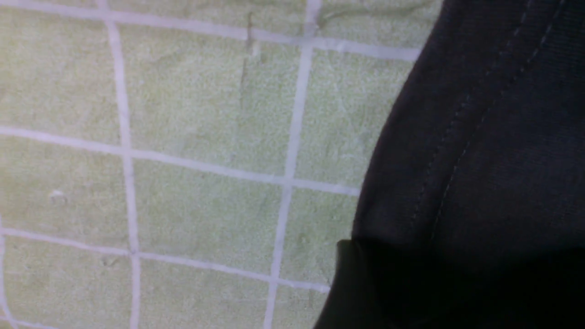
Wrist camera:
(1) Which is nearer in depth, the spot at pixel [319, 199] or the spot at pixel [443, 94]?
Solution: The closer one is the spot at pixel [443, 94].
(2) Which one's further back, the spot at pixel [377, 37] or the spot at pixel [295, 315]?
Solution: The farther one is the spot at pixel [295, 315].
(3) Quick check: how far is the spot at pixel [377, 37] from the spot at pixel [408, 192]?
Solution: They're about 1.6 inches apart.
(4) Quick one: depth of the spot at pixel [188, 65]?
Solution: Close to 4.1 inches.
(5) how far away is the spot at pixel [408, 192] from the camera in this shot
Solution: Maybe 4.3 inches.
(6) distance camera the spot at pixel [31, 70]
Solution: It's 4.4 inches away.
